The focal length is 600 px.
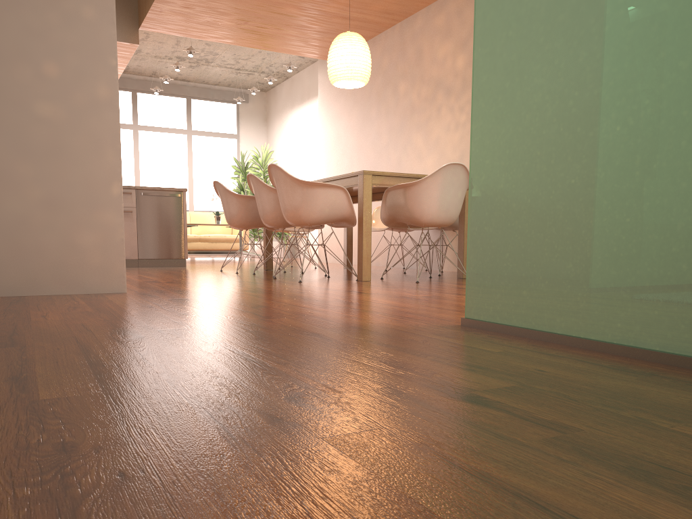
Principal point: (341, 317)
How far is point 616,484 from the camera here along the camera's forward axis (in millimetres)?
707

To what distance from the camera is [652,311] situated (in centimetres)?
145

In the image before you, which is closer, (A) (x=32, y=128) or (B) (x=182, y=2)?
(A) (x=32, y=128)

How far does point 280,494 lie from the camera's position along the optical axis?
67 centimetres

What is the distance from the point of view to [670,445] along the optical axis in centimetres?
84

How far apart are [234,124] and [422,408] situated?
477 inches

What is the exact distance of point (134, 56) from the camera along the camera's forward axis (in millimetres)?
10073

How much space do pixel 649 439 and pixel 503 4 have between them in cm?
149

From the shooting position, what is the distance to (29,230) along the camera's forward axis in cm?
308

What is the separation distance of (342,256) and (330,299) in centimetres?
536

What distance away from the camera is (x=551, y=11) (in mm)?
1670

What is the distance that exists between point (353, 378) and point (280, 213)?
389 cm

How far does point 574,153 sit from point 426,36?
17.8 ft

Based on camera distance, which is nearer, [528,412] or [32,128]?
[528,412]

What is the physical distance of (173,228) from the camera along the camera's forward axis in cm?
683

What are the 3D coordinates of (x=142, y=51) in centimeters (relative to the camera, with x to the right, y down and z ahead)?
(-328, -438, 982)

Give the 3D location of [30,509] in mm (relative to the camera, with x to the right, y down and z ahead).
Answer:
(-330, 203, 632)

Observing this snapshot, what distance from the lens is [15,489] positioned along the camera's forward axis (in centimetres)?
68

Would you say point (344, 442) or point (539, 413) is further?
point (539, 413)

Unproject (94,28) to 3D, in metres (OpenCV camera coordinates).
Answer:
(-1.29, -1.51, 3.12)

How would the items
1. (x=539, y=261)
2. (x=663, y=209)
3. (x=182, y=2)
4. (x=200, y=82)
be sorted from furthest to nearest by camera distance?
1. (x=200, y=82)
2. (x=182, y=2)
3. (x=539, y=261)
4. (x=663, y=209)

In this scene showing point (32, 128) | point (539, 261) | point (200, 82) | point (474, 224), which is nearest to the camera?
point (539, 261)

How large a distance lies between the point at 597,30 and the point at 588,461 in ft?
4.11
